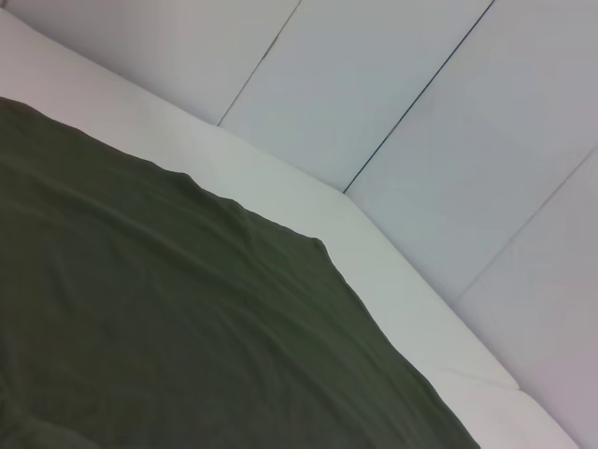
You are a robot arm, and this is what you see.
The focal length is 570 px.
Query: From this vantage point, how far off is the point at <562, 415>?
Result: about 0.860 metres
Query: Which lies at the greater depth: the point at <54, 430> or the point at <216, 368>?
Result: the point at <216, 368>
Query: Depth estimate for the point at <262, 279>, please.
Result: about 0.597 metres
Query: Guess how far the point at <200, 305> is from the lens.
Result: about 0.474 metres
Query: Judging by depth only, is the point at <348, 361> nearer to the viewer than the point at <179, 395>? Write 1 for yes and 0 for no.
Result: 0
